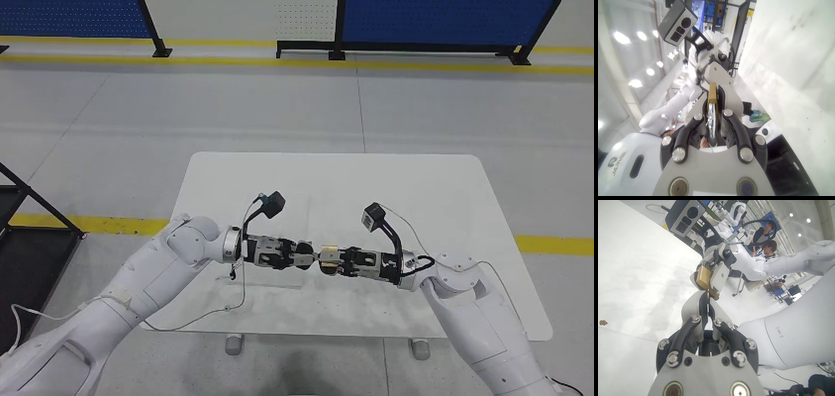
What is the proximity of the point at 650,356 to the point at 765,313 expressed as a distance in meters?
3.548

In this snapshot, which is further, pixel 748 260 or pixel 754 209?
pixel 754 209

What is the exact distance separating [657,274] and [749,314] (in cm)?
224.4

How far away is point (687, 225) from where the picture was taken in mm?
146

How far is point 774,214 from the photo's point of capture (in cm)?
387.7

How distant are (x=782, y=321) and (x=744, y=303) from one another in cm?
206.1

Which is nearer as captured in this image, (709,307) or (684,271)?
(709,307)

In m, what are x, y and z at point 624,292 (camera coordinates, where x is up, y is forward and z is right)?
(0.018, 0.220, -0.225)

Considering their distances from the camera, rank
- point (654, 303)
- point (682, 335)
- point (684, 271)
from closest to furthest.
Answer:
1. point (682, 335)
2. point (654, 303)
3. point (684, 271)

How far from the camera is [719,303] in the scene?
5.137 ft

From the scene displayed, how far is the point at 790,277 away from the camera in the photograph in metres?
4.292

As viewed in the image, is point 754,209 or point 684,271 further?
point 754,209

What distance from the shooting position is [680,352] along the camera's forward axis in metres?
0.062

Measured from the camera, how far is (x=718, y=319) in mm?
95

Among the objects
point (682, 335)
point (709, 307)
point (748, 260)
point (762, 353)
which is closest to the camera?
point (682, 335)

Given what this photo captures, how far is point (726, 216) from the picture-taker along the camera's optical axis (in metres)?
1.717

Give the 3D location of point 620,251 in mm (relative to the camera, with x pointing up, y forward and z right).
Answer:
(156, 264, -292)

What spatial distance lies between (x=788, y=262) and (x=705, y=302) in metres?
0.498

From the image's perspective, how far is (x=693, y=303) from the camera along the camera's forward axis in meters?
0.107

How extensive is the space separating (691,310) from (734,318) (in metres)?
1.646

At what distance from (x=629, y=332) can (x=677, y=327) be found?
114mm

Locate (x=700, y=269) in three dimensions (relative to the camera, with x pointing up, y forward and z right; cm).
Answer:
(4.2, 12.8, -1.4)

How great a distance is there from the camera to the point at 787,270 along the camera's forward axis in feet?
1.362
